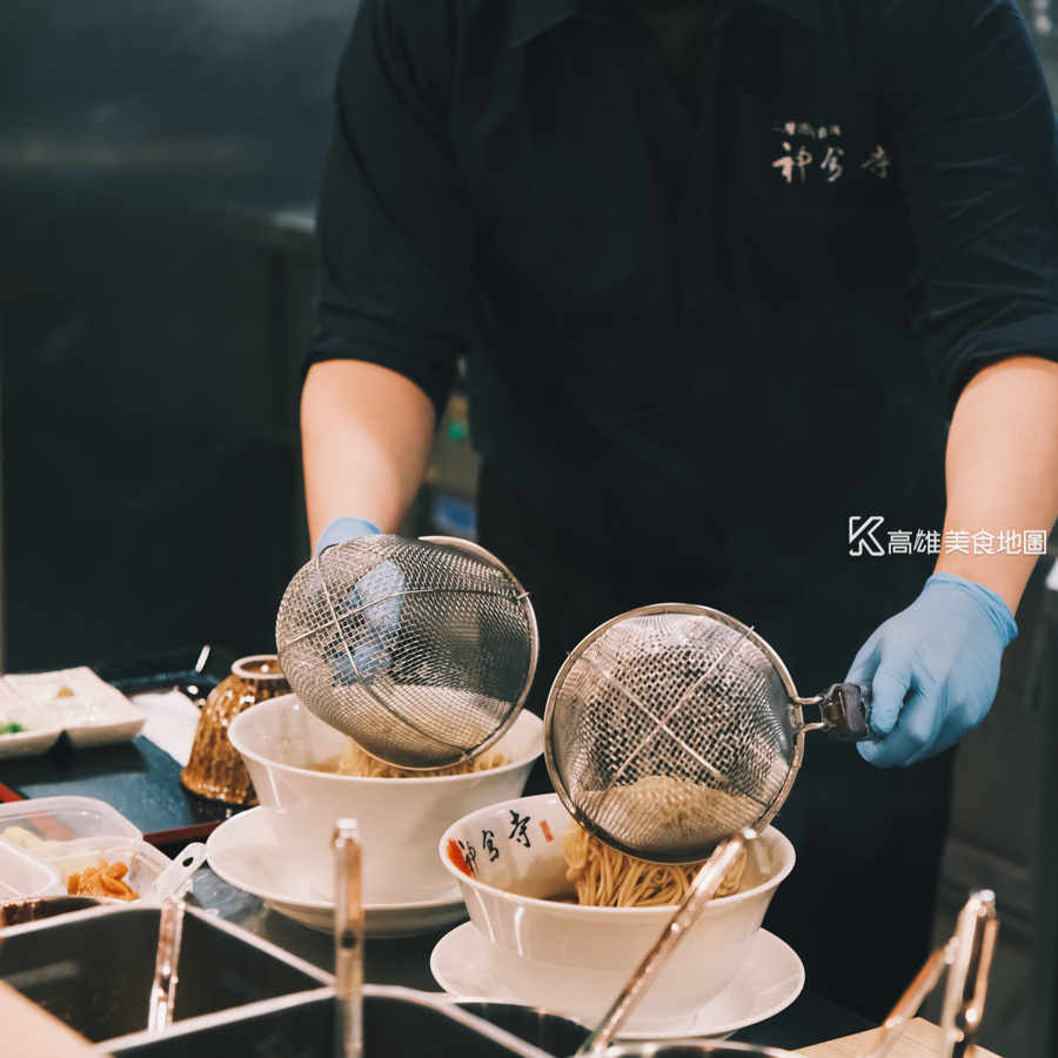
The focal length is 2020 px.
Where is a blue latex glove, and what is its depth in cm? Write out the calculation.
Location: (932, 670)
Edge pixels: (878, 764), (982, 586)
Size in the image = √((982 - 878)² + (764 - 586)²) = 206 px
Physical size ≈ 12.1 cm
Depth = focal length × physical size / size in the image = 2020 × 12.1 / 206 = 118.7 cm
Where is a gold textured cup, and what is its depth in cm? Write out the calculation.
Location: (213, 730)
Edge pixels: (205, 796), (259, 654)
Size in the image = √((259 - 205)² + (796 - 654)²) = 152 px
Physical size ≈ 9.8 cm
Depth = focal length × physical size / size in the image = 2020 × 9.8 / 152 = 130.2 cm
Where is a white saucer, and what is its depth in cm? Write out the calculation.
Location: (712, 1020)
Edge pixels: (430, 968), (797, 996)
Size in the image = √((797 - 430)² + (996 - 968)²) = 368 px
Physical size ≈ 18.5 cm
Depth = focal length × physical size / size in the image = 2020 × 18.5 / 368 = 101.5 cm
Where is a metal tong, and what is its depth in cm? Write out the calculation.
Location: (171, 933)
Edge pixels: (156, 1030), (187, 846)
Size in the image = √((187 - 156)² + (1030 - 846)²) = 187 px
Physical size ≈ 8.4 cm
Depth = focal length × physical size / size in the image = 2020 × 8.4 / 187 = 90.7 cm
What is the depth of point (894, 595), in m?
1.588
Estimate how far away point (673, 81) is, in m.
1.461
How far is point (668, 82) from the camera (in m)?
1.451
